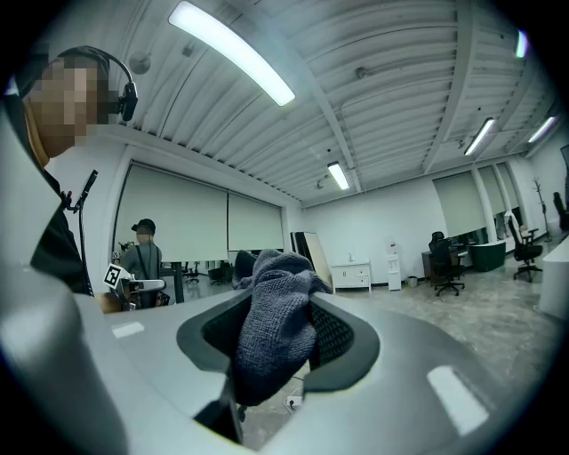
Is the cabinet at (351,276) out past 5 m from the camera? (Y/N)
N
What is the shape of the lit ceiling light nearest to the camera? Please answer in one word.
Rectangular
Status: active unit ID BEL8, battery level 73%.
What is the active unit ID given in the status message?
The active unit ID is BEL8.
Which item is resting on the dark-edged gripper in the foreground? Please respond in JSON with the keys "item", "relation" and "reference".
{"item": "dark knitted cloth", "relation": "on", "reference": "gripper"}
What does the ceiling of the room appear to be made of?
Corrugated metal sheeting
